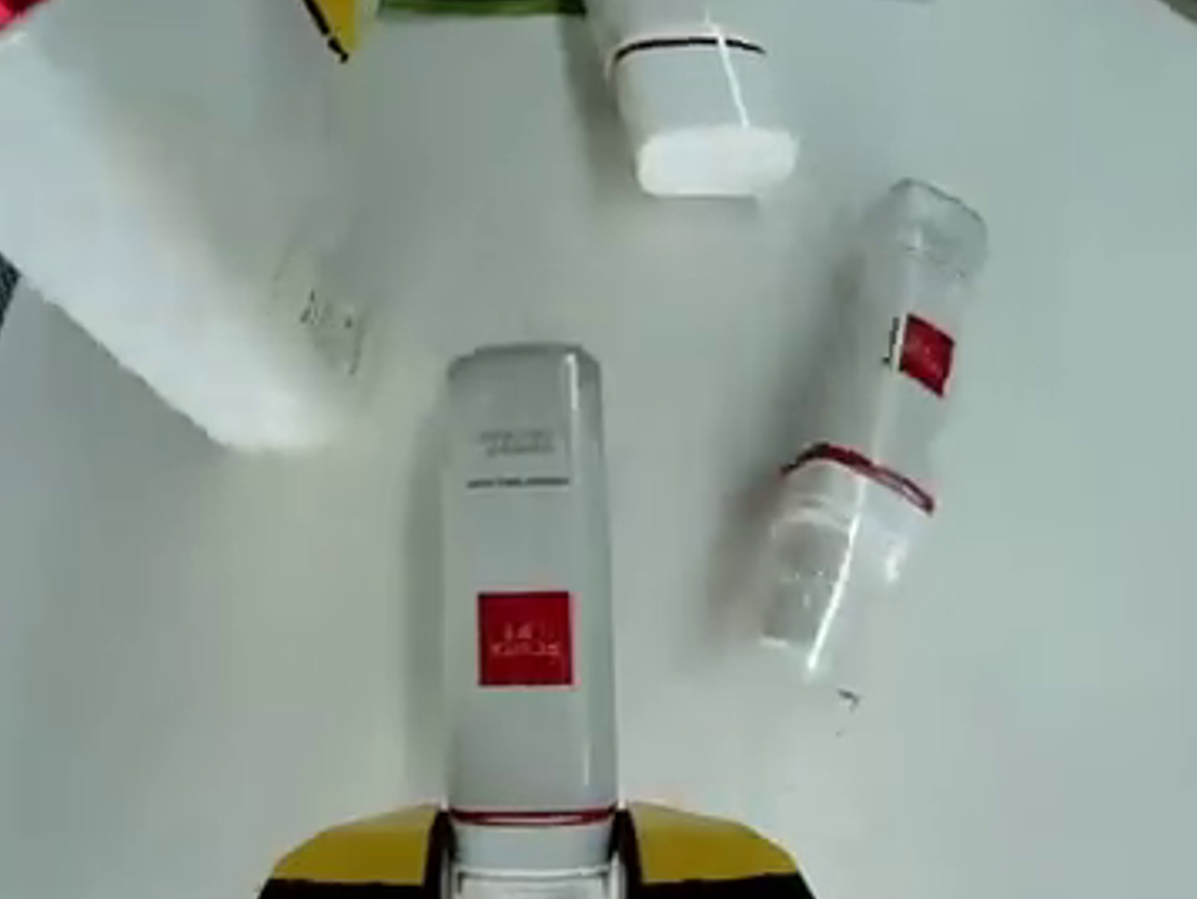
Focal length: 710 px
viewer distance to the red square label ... 10.5 cm
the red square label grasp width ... 1.4 cm
